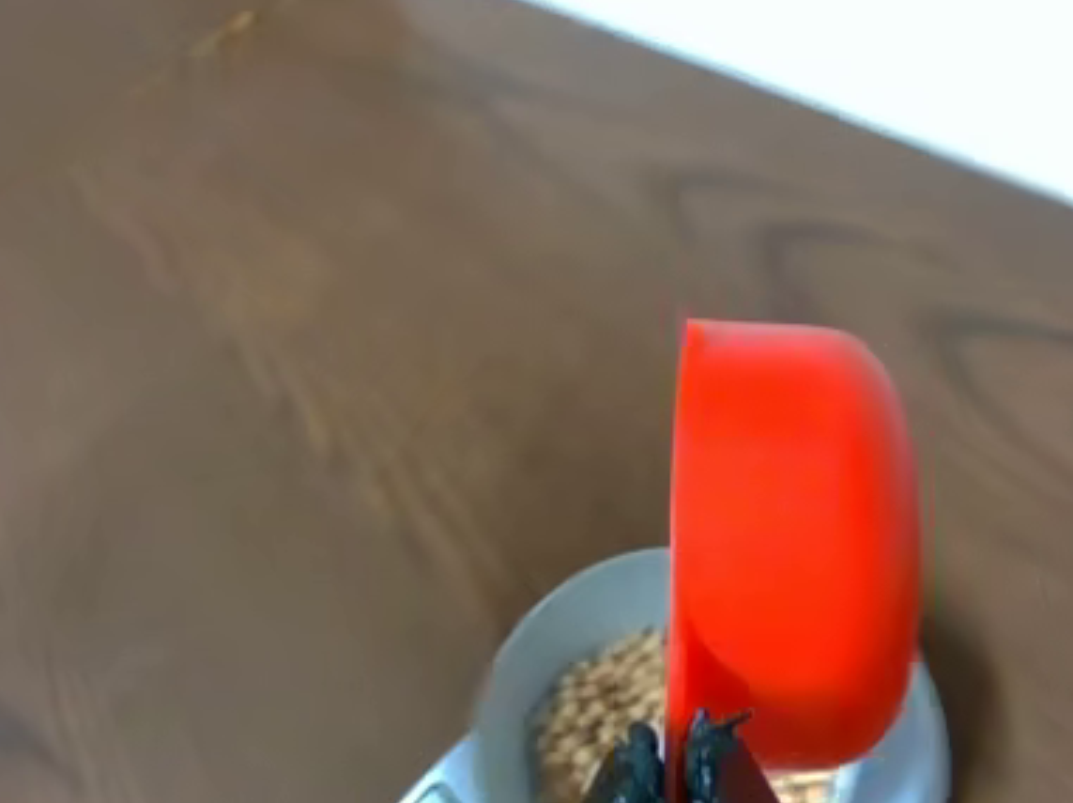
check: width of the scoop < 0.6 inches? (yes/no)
no
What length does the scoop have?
2.1 inches
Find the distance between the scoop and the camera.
4.1 inches
